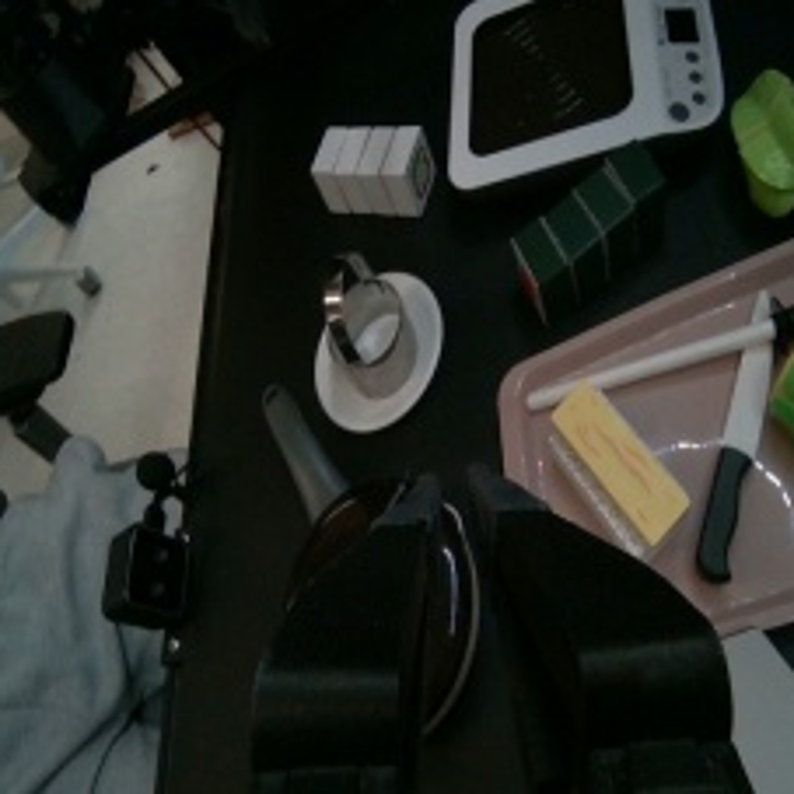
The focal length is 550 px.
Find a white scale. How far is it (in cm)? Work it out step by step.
Location: (582, 75)
Endpoints: (452, 89), (722, 89)
Apparent size = 722 − 452 = 270 px
True size ≈ 18.9 cm
Depth = focal length × true size ÷ apparent size = 550 × 18.9 ÷ 270 = 38.5 cm
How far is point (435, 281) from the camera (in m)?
0.403
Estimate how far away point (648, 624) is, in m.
0.076
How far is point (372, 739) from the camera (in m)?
0.070
